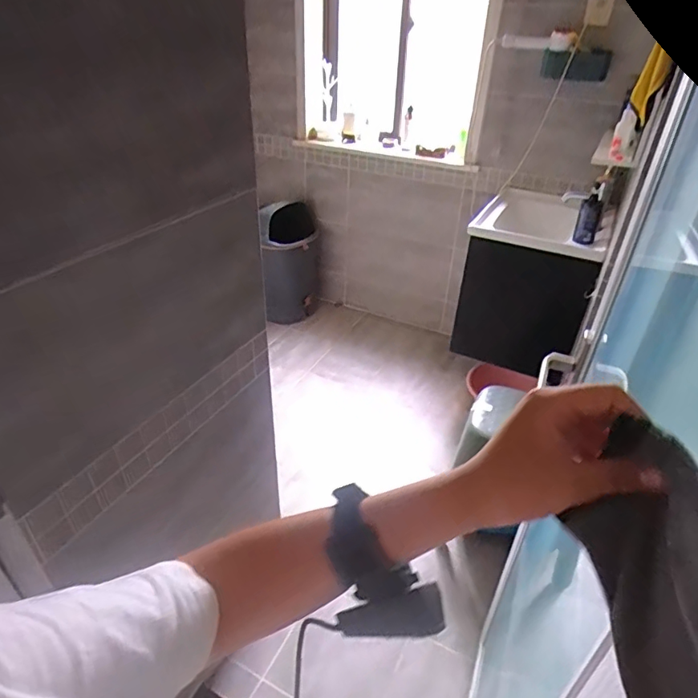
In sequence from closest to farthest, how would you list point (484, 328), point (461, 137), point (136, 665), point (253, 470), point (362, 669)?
1. point (136, 665)
2. point (253, 470)
3. point (362, 669)
4. point (484, 328)
5. point (461, 137)

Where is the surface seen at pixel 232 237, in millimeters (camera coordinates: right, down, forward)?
(-208, -198, 885)

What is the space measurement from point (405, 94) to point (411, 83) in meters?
0.047

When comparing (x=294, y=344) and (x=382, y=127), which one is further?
(x=294, y=344)

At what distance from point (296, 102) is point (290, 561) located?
85.73 inches

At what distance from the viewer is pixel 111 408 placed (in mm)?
748

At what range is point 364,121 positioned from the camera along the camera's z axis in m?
2.170

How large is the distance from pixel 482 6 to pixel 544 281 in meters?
1.026

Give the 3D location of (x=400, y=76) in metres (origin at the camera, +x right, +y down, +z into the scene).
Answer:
(0.203, -1.067, 1.944)

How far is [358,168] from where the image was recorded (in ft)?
7.575

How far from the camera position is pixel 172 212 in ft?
2.341

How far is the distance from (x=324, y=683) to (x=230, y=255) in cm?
108.4

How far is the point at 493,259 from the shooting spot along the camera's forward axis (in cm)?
174.6

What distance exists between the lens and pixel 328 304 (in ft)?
8.944

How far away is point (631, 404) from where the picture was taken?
26.5cm

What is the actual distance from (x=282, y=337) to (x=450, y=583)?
143.3 centimetres

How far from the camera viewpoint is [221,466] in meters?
1.051

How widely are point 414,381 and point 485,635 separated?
120.2 centimetres

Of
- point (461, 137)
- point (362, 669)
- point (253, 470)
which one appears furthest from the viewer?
point (461, 137)

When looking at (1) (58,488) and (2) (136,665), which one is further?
(1) (58,488)

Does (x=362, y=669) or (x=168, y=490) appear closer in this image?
(x=168, y=490)

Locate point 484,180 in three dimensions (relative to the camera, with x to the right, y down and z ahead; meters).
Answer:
(0.593, -0.741, 2.176)

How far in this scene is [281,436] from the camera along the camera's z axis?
219.9 cm
